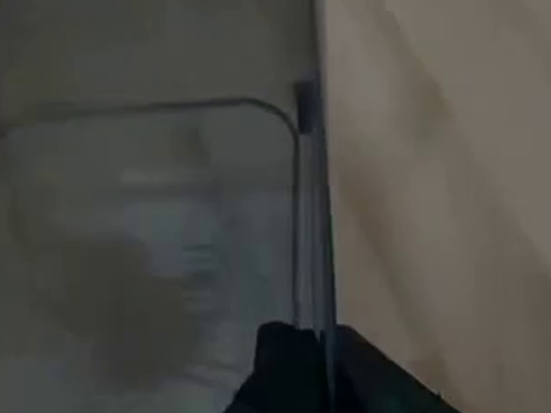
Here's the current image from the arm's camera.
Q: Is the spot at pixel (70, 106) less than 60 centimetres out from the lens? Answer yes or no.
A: yes
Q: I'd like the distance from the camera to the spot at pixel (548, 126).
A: 22 centimetres
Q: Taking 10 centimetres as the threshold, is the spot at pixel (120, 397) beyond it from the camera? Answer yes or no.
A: yes
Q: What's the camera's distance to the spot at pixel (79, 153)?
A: 26 centimetres
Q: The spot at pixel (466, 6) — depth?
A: 25 centimetres
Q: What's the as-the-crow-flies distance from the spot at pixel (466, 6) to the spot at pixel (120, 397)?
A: 21 centimetres
